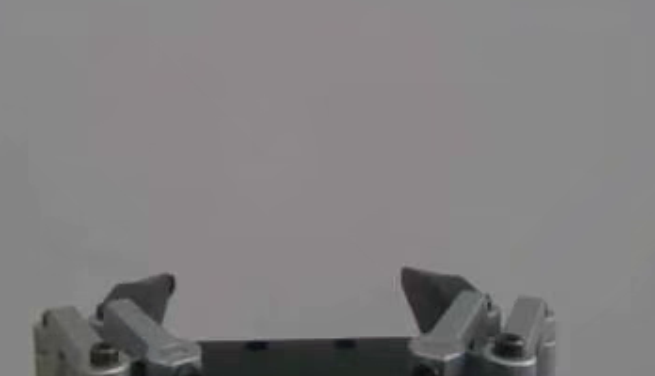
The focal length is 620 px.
need distance the surface at x=546, y=202 to the surface at x=362, y=10
(Unit: mm) Roughly is fine. Answer: 177 millimeters
What's the spatial distance between the surface at x=482, y=273 and the surface at x=654, y=49? (Unit: mm) Roughly is fine. Answer: 192 millimeters
Find the distance between the surface at x=654, y=49 and the camera. (Unit: mm) Roughly is fine. Answer: 433 millimeters
